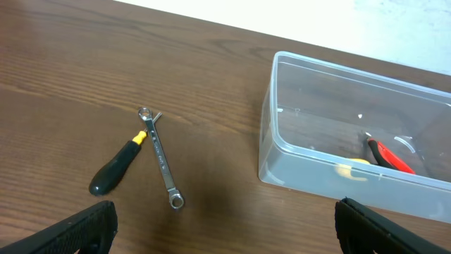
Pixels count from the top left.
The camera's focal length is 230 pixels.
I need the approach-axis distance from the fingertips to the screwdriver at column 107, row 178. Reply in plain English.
To be level with the screwdriver at column 107, row 178, the gripper must still advance 14.0 centimeters.
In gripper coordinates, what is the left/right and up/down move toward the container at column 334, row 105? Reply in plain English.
Aligning the claw with the container at column 334, row 105 in the gripper frame takes 18.6 centimeters right and 6.8 centimeters down.
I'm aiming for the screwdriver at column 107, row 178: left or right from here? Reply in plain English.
In the photo, the screwdriver at column 107, row 178 is found to the left of the gripper.
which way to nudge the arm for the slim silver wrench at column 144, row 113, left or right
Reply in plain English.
In the photo, the slim silver wrench at column 144, row 113 is found to the left of the gripper.
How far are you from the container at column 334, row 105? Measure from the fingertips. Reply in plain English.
The gap between the jaw tips and the container at column 334, row 105 is about 36.2 centimeters.
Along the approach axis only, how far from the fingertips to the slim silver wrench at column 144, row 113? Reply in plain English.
Only counting the approach direction, the slim silver wrench at column 144, row 113 is forward of the fingertip plane by 25.9 centimeters.
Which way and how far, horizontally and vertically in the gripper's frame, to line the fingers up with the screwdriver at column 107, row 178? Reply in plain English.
The alignment correction needed for the screwdriver at column 107, row 178 in gripper coordinates is 13.9 centimeters left and 9.8 centimeters down.
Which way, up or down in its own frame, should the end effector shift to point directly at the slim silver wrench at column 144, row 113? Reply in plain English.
In the gripper's own frame, pointing straight at the slim silver wrench at column 144, row 113 requires the gripper to move down.
